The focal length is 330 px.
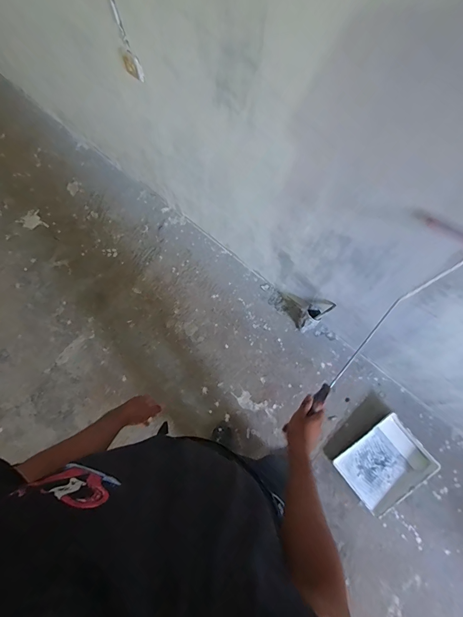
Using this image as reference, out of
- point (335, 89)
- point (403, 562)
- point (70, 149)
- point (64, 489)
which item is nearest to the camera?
point (64, 489)

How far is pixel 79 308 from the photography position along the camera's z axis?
1.665 metres

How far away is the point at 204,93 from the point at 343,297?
0.838 m

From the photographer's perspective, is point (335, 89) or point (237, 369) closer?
point (335, 89)

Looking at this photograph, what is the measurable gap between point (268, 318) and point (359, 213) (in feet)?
2.712

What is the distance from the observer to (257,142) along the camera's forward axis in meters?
0.945

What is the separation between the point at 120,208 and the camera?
1.809m

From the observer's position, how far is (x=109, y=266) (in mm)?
1719

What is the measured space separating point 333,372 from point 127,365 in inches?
38.38

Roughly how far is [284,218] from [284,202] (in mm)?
79

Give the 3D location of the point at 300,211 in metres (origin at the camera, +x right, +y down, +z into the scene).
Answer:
(0.217, -0.303, 1.038)

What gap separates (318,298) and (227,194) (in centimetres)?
57.3

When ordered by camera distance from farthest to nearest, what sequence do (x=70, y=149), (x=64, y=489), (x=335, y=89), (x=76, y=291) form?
(x=70, y=149) → (x=76, y=291) → (x=335, y=89) → (x=64, y=489)

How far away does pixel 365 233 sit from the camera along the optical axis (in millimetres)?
918

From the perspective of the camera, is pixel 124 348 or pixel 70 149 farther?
pixel 70 149

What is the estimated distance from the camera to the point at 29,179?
183.6 cm

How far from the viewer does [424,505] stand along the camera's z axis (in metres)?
1.368

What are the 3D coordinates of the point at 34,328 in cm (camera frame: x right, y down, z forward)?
(-97.2, 9.8, 163.0)

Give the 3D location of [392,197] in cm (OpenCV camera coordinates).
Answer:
(37.0, -25.5, 76.0)

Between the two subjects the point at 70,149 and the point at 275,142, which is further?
the point at 70,149

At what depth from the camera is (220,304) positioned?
1662 millimetres

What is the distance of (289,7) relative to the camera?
2.026ft

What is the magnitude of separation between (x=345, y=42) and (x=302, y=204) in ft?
1.384
